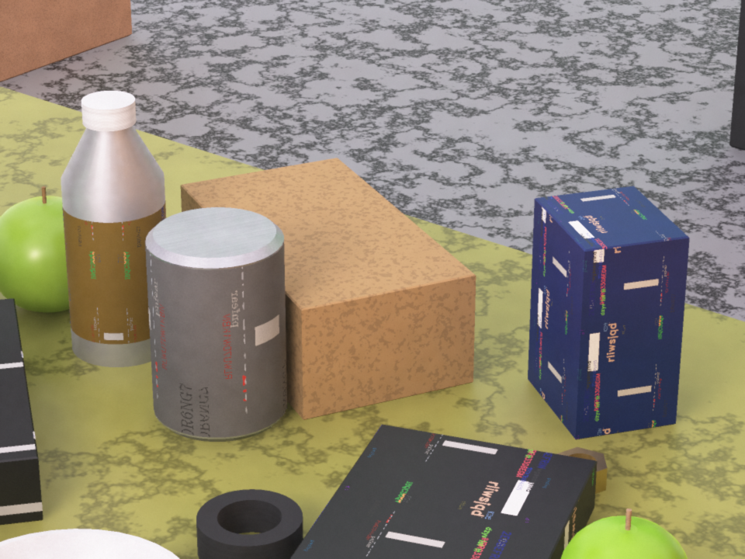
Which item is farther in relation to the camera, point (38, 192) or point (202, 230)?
point (38, 192)

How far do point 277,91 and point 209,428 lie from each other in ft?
8.724

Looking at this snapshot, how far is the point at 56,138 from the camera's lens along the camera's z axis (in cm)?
152.7

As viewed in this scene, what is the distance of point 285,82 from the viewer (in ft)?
12.408

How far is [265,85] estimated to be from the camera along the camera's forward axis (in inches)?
148.45

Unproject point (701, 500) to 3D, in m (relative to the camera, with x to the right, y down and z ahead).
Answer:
(0.170, 0.114, 1.072)

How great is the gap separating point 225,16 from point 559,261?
121.12 inches

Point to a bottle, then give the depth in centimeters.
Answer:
(110,232), 116.6 centimeters

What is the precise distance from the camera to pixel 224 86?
3763 mm

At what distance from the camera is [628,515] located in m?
0.937

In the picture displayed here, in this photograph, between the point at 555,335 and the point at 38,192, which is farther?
the point at 38,192

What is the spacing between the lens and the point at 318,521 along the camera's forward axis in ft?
3.278

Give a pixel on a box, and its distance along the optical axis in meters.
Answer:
[607,310], 1.098 meters

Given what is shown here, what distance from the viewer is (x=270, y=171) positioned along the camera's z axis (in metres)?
1.291

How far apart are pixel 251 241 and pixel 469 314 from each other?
0.143 metres

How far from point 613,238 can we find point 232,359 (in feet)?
0.693

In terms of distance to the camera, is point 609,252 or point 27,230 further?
point 27,230

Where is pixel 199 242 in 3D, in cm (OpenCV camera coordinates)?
(-9.1, -1.9, 109.5)

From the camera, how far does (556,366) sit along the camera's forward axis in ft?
3.741
